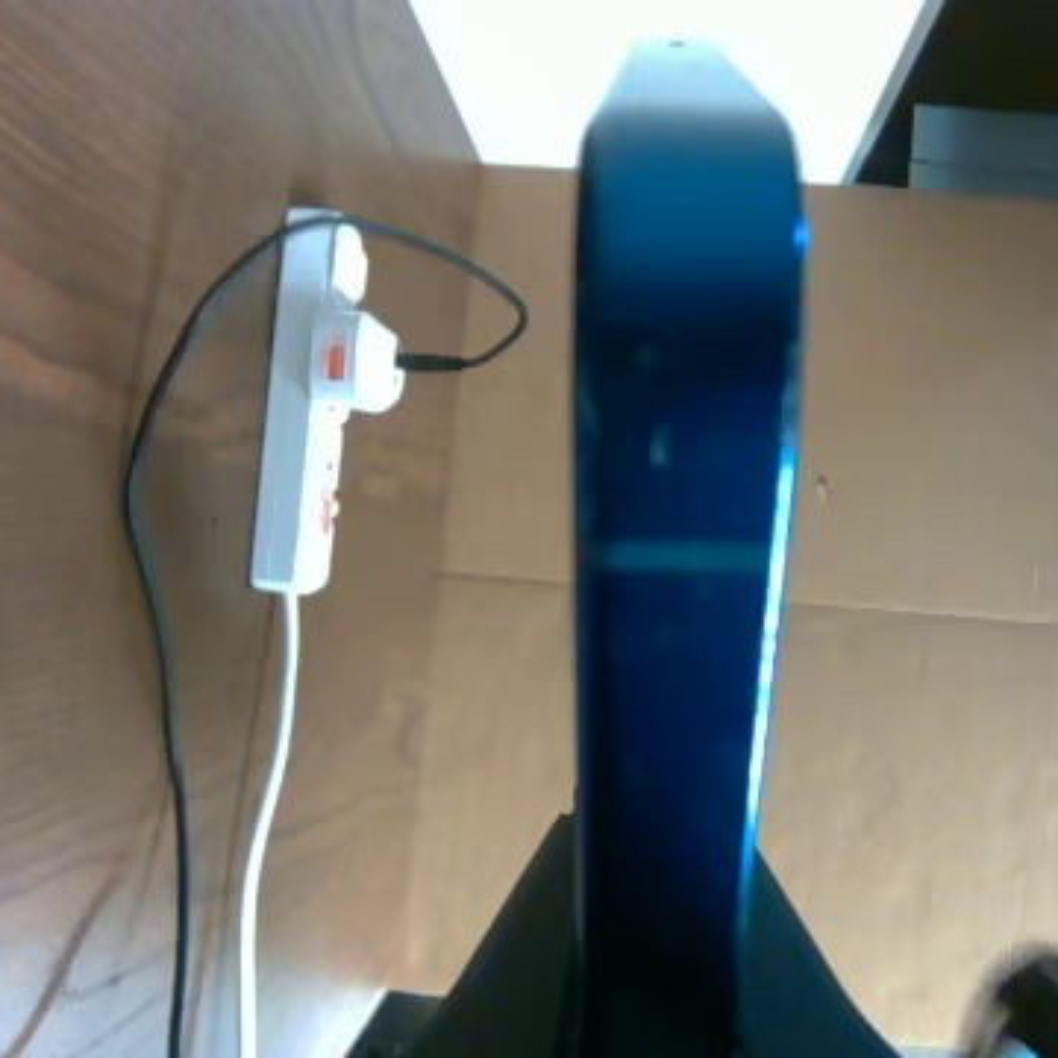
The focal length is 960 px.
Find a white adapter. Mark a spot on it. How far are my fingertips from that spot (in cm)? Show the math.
Where the fingertips would meet: pixel (646, 868), depth ≈ 9.5 cm
White adapter: pixel (339, 377), depth ≈ 48.5 cm
Ahead = object depth - fingertip depth = 48.5 - 9.5 = 39.0 cm
Right of the fingertips ≈ -16.0 cm
Down from the fingertips ≈ -11.2 cm
Straight-line distance = √(ahead² + right² + down²) = √(39.0² + (-16.0)² + (-11.2)²) = 43.6 cm
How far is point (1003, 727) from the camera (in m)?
0.894
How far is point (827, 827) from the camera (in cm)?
90.5
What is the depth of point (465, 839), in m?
0.945
